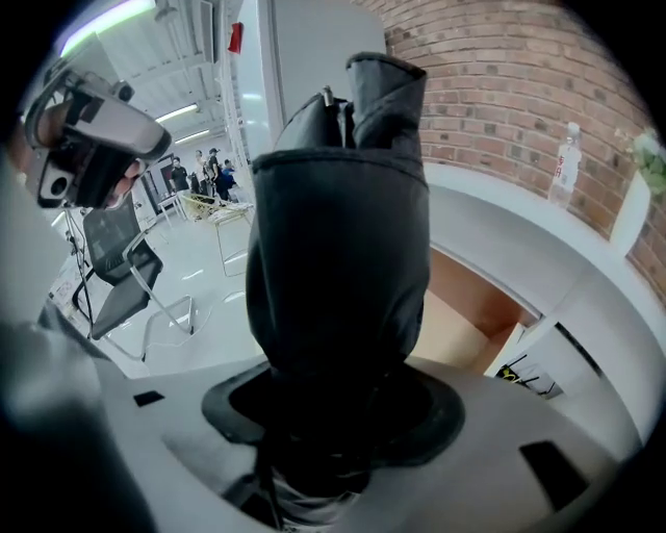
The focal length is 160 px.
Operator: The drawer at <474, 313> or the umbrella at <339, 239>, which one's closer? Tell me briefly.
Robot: The umbrella, by the look of it.
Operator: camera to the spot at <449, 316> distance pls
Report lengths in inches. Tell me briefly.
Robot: The camera is 9.5 inches from the spot at <449, 316>.
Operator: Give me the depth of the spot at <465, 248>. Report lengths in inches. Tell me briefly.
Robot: Looks like 5.6 inches.
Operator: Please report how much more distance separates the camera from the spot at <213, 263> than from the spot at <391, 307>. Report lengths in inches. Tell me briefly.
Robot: The spot at <213, 263> is farther by 49.7 inches.
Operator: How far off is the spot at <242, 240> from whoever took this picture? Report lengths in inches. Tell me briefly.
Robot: Somewhere near 61.9 inches.
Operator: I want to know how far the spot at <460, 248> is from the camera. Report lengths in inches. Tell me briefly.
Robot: About 5.9 inches.
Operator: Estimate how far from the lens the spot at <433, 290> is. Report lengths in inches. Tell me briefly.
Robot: 10.7 inches.
